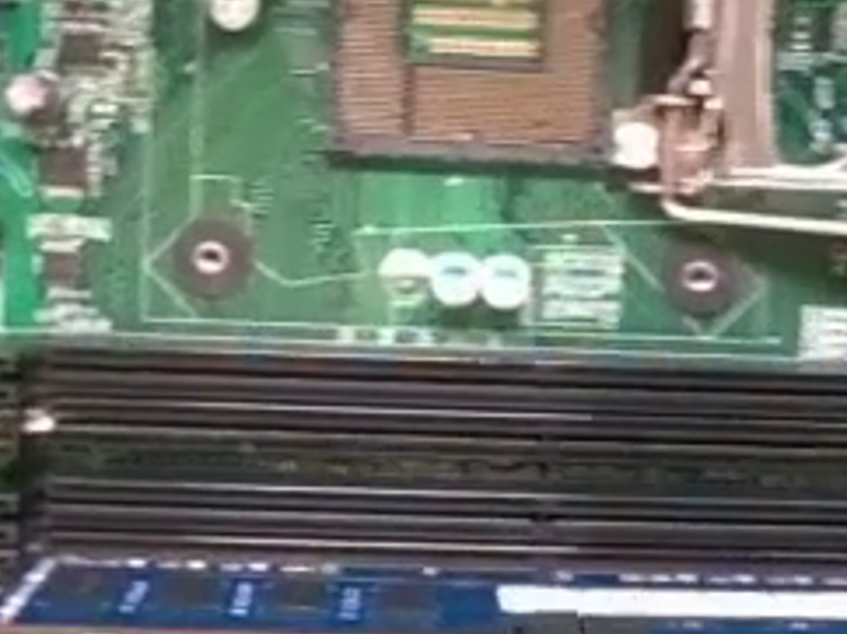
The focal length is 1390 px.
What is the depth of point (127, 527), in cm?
21.0
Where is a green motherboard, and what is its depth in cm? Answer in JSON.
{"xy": [201, 176], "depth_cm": 21.0}
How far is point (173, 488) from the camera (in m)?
0.210
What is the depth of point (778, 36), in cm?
21.1
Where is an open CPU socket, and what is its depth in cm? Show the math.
Location: (477, 19)
Endpoints: (338, 14), (604, 29)
Size in pixels = sqrt((604 - 338)**2 + (29 - 14)**2) = 266 px
Physical size ~ 4.0 cm
Distance = focal length * physical size / size in pixels = 1390 * 4.0 / 266 = 20.9 cm
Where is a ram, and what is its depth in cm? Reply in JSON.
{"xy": [463, 604], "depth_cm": 19.7}
